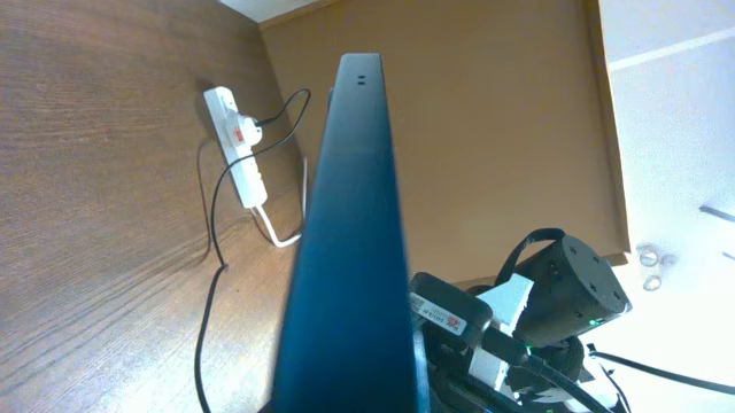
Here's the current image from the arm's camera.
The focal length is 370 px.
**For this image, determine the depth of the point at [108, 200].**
About 37.7 cm.

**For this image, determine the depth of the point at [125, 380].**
About 34.4 cm.

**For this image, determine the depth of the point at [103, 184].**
About 37.5 cm.

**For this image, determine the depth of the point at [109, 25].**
About 43.8 cm.

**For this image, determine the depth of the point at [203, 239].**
About 51.5 cm.

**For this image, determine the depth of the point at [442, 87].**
About 93.8 cm.

